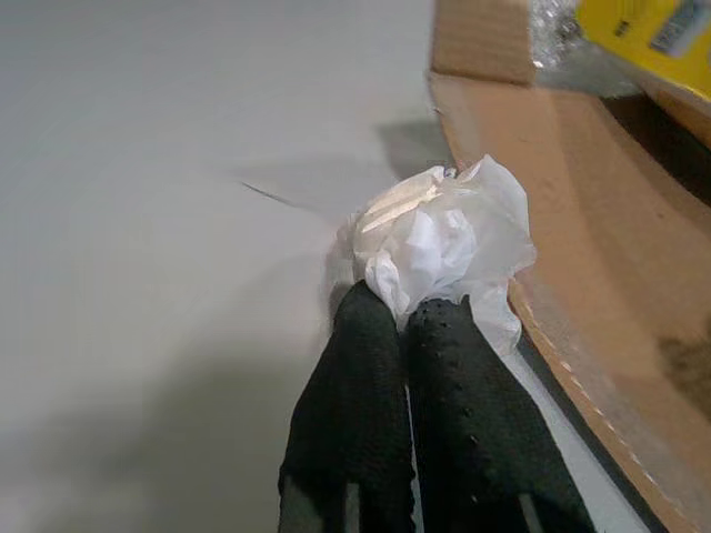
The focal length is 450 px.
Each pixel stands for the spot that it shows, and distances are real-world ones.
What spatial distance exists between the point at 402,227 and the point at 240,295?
0.068 m

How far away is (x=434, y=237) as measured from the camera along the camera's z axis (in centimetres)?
9.0

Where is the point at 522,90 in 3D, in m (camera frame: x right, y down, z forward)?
(0.063, -0.068, 0.171)

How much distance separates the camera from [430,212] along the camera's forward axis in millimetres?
94

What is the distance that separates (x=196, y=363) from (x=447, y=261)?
0.073 meters

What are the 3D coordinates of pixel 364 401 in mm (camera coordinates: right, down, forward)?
(1, 18, 60)

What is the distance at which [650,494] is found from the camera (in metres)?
0.093

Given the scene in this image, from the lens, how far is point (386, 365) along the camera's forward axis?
0.218ft

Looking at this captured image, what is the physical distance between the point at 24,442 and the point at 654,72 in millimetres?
229

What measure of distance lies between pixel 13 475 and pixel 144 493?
0.098 feet

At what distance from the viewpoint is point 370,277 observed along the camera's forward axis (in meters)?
0.086

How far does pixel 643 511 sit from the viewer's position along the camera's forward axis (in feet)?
0.334

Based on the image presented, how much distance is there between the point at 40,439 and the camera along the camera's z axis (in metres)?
0.104

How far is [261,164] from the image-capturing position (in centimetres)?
19.1

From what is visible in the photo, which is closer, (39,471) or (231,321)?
(39,471)

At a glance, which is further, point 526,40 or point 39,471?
point 526,40

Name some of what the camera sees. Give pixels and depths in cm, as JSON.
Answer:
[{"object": "crumpled white tissue", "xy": [444, 238], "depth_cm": 9.2}]

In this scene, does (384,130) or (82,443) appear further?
(384,130)
